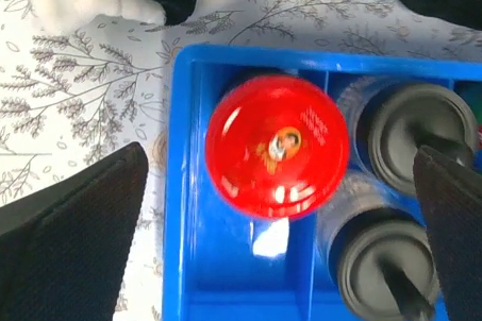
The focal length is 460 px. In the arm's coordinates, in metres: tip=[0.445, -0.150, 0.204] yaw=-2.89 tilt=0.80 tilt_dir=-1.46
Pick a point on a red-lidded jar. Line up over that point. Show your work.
Red-lidded jar: at (278, 132)
Going straight down, the gripper lands at: (265, 127)
Error right in the image ≈ 0.006 m
Error up in the image ≈ -0.002 m
Image right, in the arm's axes = (cos(yaw), sin(yaw)) = (cos(-2.89), sin(-2.89)) = (-0.969, -0.249)
Image up, in the arm's axes = (-sin(yaw), cos(yaw)) = (0.249, -0.969)
Move = error right · image right + error up · image up = 0.006 · (-0.969, -0.249) + (-0.002) · (0.249, -0.969) = (-0.006, 0.000) m
New position = tip + move = (0.445, -0.150) + (-0.006, 0.000) = (0.439, -0.150) m
Length of the move = √((-0.006)² + 0.000²) = 0.006 m
Lined up before the move (within 0.02 m)? 0.006 < 0.02, so yes
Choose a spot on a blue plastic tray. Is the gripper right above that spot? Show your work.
Blue plastic tray: at (250, 289)
Going straight down, the gripper lands at: (265, 127)
Error right in the image ≈ 0.003 m
Error up in the image ≈ -0.148 m
Image right, in the arm's axes = (cos(yaw), sin(yaw)) = (cos(-2.89), sin(-2.89)) = (-0.969, -0.249)
Image up, in the arm's axes = (-sin(yaw), cos(yaw)) = (0.249, -0.969)
Move = error right · image right + error up · image up = 0.003 · (-0.969, -0.249) + (-0.148) · (0.249, -0.969) = (-0.040, 0.143) m
New position = tip + move = (0.445, -0.150) + (-0.040, 0.143) = (0.405, -0.007) m
Length of the move = √((-0.040)² + 0.143²) = 0.148 m
Lined up (within 0.02 m)? 0.148 ≥ 0.02, so no
